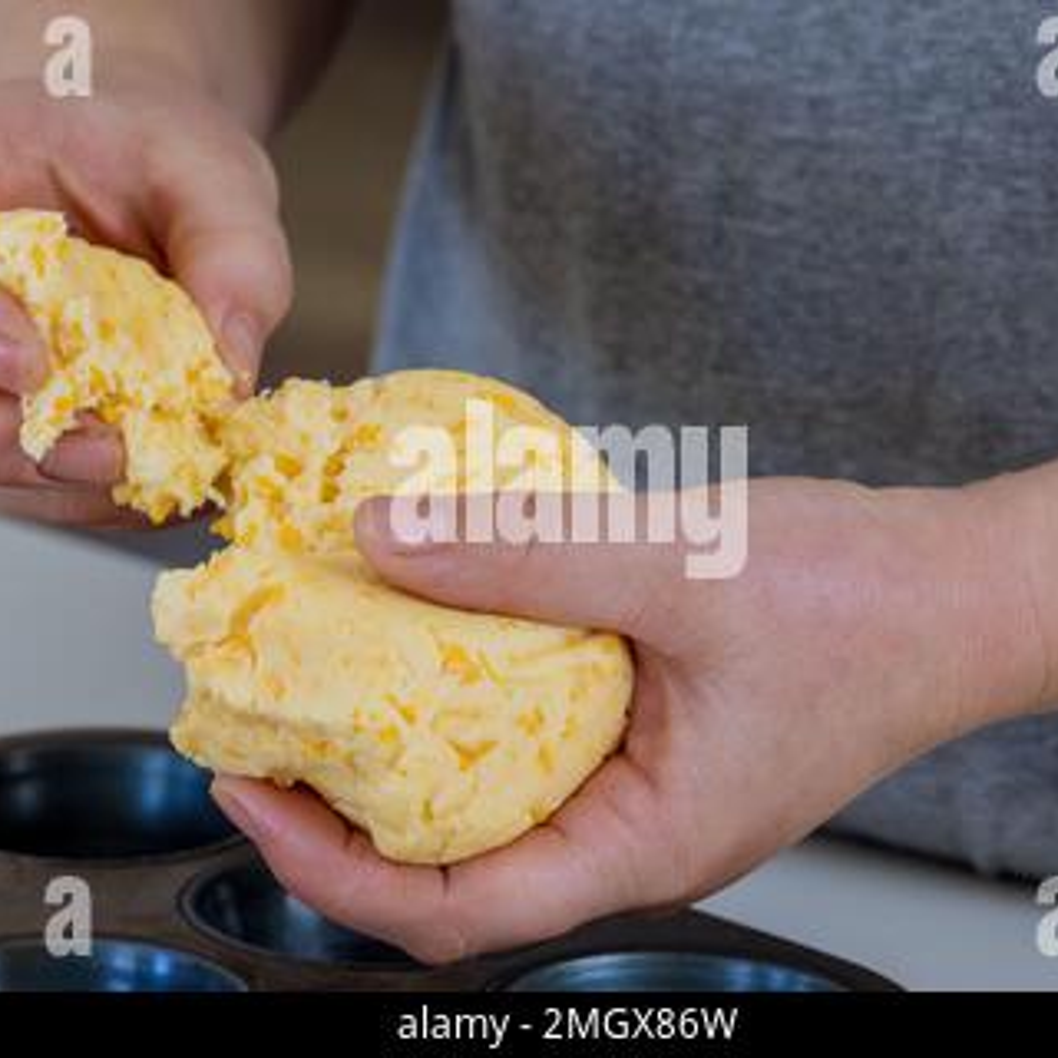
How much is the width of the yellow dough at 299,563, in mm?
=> About 101 mm.
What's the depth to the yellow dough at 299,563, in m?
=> Depth: 0.736 m.
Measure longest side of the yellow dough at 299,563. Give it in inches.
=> around 6.7 in
